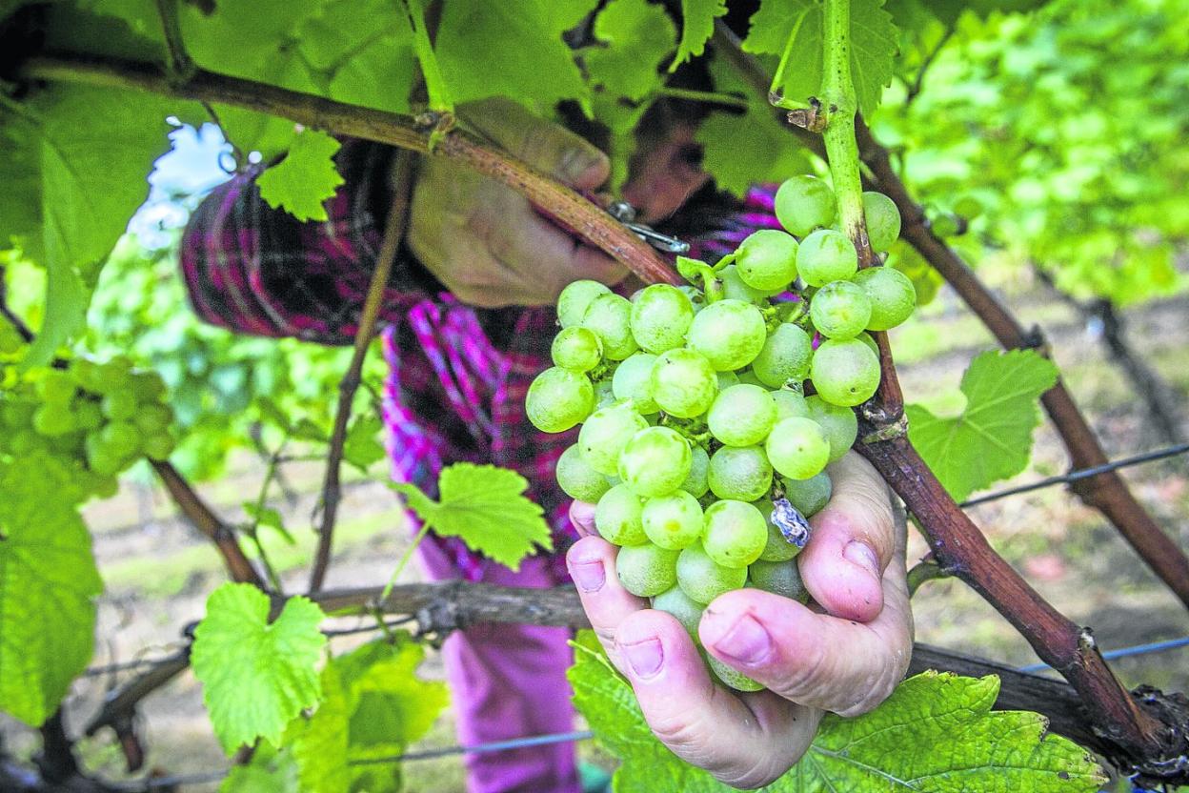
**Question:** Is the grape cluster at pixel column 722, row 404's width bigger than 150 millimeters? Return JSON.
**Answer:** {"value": false}

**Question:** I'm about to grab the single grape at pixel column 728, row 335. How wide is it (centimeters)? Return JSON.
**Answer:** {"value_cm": 1.6}

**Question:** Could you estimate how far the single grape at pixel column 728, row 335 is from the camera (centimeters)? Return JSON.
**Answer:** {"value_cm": 31.4}

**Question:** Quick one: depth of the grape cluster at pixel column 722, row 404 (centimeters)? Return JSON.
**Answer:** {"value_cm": 31.5}

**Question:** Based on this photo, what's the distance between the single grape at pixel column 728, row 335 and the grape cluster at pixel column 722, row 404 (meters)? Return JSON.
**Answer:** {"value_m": 0.017}

